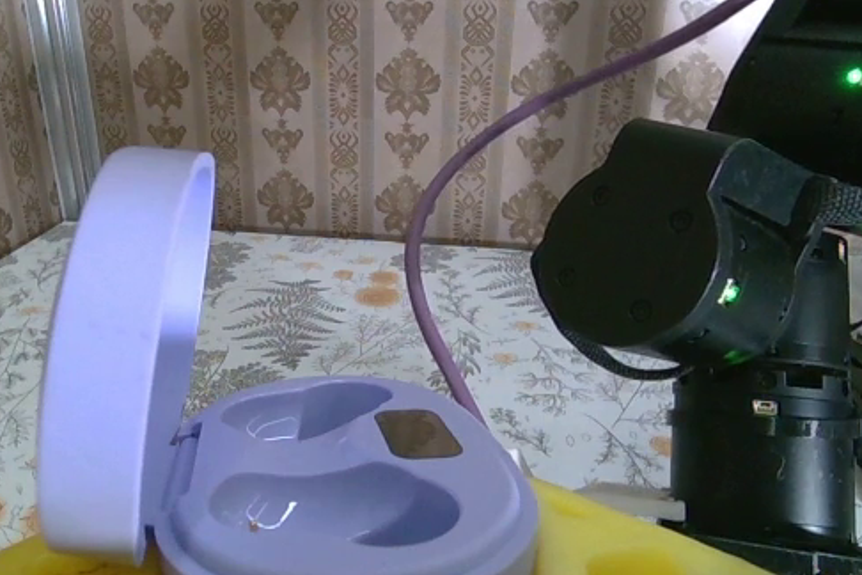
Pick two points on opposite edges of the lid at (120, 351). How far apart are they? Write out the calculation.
True size ≈ 3.6 cm
Endpoints: (85, 550), (156, 150)
Size in pixels = √((156 − 85)² + (550 − 150)²) = 406 px
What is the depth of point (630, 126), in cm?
20.8
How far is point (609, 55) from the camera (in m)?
0.677
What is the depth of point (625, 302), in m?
0.198
